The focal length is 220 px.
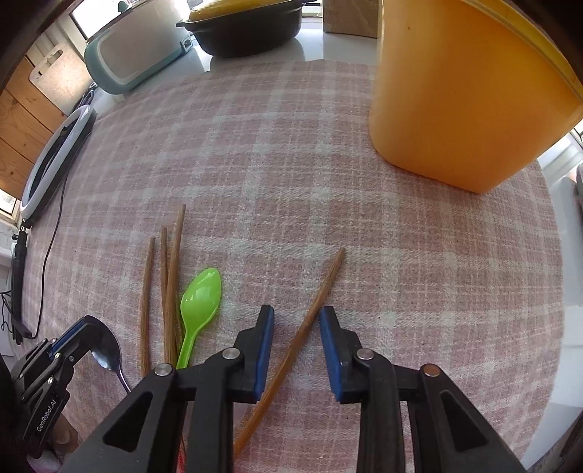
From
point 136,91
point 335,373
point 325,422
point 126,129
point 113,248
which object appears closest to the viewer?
point 335,373

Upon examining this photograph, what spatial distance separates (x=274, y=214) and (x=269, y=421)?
0.137 metres

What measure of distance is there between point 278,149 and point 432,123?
111 millimetres

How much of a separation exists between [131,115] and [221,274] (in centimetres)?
27.4

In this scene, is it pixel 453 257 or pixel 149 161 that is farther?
pixel 149 161

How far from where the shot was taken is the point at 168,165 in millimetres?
166

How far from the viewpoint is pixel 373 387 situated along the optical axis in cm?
5.6

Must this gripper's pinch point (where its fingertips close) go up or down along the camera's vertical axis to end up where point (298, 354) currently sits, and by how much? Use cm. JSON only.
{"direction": "down", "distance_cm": 2.4}

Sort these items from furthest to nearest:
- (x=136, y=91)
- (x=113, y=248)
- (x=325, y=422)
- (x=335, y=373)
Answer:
(x=136, y=91), (x=113, y=248), (x=325, y=422), (x=335, y=373)

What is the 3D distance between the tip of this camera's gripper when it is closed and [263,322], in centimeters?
3.0

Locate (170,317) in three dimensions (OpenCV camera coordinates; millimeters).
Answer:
(-83, 43, 130)

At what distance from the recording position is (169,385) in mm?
56

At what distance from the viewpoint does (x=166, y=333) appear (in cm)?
12.8

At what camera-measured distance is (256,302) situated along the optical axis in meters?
0.132

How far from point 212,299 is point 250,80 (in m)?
0.222

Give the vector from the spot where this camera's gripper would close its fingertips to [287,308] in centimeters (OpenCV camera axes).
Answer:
(-0.5, -0.4, 0.1)

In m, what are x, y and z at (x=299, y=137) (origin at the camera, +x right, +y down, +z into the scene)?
(0.005, -0.091, 0.159)

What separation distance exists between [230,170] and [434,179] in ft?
0.513

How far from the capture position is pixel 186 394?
0.202 ft

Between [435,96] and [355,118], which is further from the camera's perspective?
[355,118]

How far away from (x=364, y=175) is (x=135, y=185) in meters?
0.199

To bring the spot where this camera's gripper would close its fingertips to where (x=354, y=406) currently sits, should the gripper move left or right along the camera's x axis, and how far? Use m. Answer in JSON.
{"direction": "right", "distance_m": 0.037}

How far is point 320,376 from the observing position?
0.119m

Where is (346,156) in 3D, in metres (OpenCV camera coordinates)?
(0.039, -0.071, 0.151)

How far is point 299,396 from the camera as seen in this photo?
0.382 ft

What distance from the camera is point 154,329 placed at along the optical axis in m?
0.133

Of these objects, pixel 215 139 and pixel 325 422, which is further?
pixel 215 139
